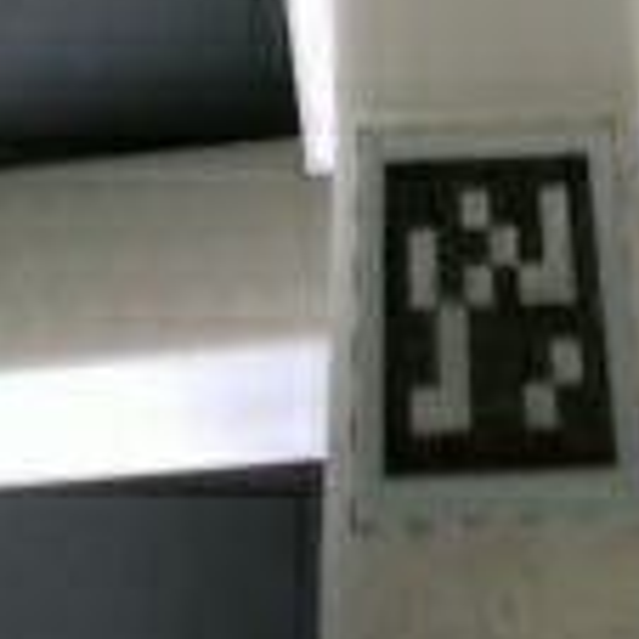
> How far is the spot at (212, 636) from where the picture was taken?
A. 27 centimeters B. 43 centimeters
A
> Looking at this photo, is the spot at (172, 14) or the spot at (200, 636) farther from where the picture was taken?
A. the spot at (200, 636) B. the spot at (172, 14)
A
> Is the spot at (223, 76) in excess of 39 centimeters from the lens?
A. Yes B. No
B
> The spot at (285, 336) — depth?
A. 114 centimeters B. 31 centimeters C. 16 centimeters D. 59 centimeters
C
